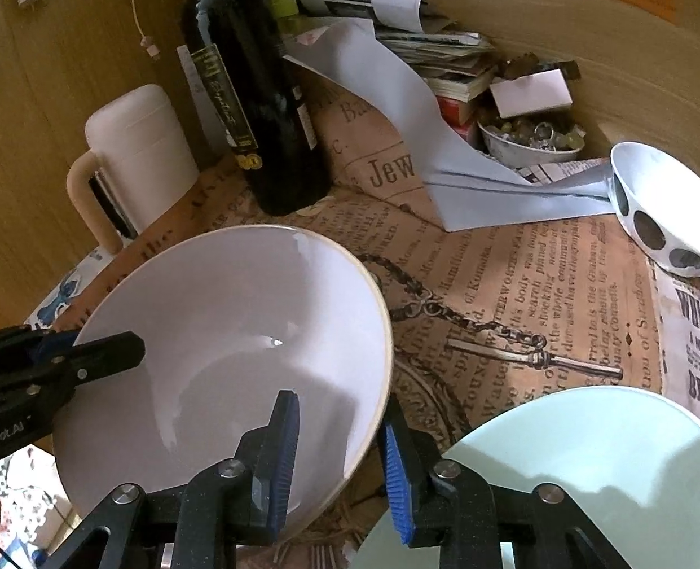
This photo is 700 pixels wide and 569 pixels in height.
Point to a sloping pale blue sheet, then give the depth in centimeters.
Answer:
(415,114), 25.8 centimeters

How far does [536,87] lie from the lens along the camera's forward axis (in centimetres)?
23.6

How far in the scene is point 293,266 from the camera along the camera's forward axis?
16.7cm

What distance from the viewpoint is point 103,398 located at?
14.0 centimetres

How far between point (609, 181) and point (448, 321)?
0.721 ft

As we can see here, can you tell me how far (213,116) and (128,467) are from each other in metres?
0.331

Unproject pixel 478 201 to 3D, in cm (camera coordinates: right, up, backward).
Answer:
(10.1, 6.7, -25.8)

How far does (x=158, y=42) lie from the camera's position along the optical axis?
0.246 meters

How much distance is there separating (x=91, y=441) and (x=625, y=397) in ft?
0.788

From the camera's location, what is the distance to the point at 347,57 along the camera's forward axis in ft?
0.798

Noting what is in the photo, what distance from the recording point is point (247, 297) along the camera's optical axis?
0.592 feet

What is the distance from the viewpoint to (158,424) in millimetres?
155

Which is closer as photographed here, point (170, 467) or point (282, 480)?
point (282, 480)

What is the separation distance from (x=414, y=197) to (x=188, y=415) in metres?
0.212

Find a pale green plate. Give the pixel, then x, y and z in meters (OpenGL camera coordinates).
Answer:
(595, 481), at (0.104, -0.077, -0.099)

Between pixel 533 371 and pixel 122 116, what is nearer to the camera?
pixel 533 371

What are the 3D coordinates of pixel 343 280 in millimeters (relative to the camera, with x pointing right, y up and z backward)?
(-3, 2, -147)

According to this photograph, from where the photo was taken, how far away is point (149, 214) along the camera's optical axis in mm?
268

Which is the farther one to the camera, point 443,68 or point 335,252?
point 443,68
